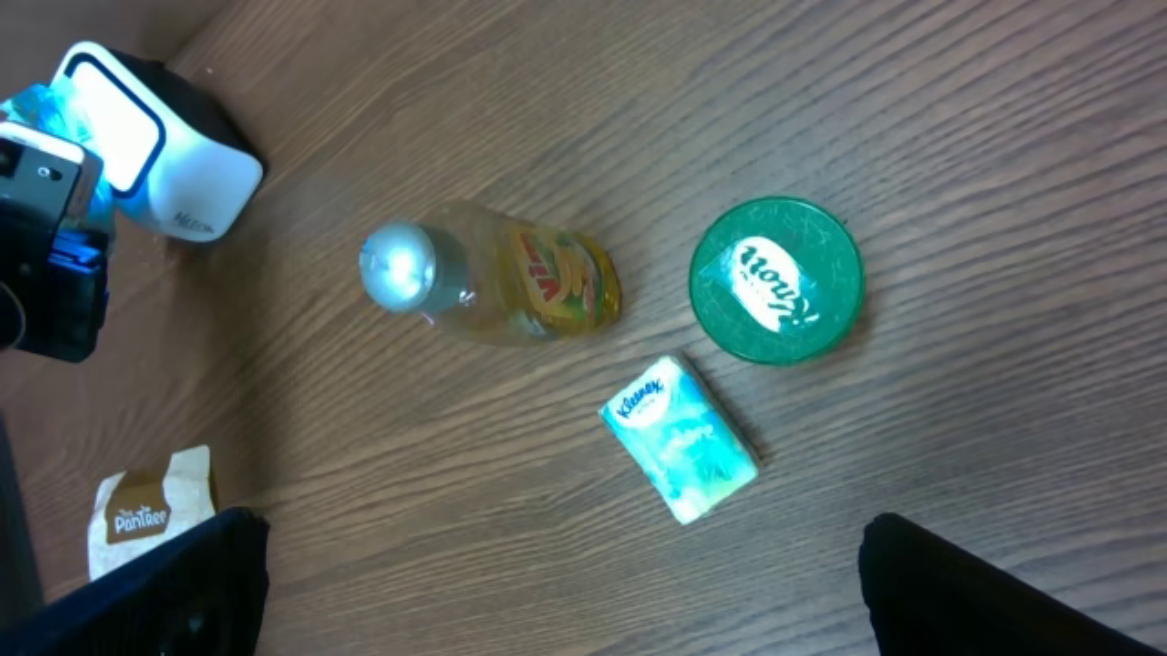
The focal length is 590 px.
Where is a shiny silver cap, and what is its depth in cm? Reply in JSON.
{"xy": [414, 279], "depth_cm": 19.7}
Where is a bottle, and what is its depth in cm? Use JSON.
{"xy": [507, 281], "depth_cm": 23.0}
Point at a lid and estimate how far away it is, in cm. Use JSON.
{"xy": [775, 270], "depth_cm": 22.3}
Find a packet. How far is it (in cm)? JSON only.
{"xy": [670, 425], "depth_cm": 29.9}
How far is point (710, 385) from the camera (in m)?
0.319
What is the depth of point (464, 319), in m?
0.225
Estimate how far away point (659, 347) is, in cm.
33.0
